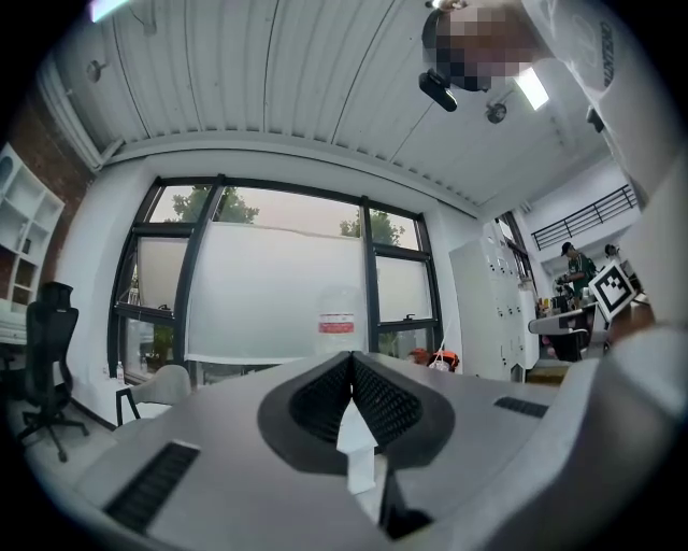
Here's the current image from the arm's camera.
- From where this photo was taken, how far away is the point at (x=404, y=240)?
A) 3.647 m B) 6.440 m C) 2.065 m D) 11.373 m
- C) 2.065 m
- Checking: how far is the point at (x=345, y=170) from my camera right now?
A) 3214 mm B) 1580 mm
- B) 1580 mm
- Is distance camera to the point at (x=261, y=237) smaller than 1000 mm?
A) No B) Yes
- A) No
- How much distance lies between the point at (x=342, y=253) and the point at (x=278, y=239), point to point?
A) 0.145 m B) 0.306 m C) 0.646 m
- C) 0.646 m
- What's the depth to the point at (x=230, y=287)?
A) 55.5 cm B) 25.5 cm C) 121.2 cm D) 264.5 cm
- C) 121.2 cm
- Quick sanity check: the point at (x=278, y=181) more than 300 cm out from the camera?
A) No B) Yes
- A) No
